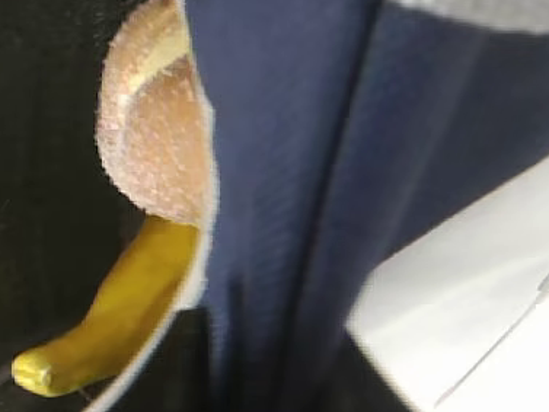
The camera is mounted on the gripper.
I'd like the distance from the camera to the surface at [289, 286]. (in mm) The surface at [289, 286] sits about 91 millimetres away.
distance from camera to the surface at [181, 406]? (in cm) It's roughly 8.6 centimetres from the lens.
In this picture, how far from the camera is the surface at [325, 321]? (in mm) The surface at [325, 321] sits about 93 millimetres away.
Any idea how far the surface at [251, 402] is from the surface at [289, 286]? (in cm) Looks like 1.8 centimetres.
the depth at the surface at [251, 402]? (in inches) Estimated at 3.8 inches.
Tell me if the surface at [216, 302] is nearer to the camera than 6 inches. Yes
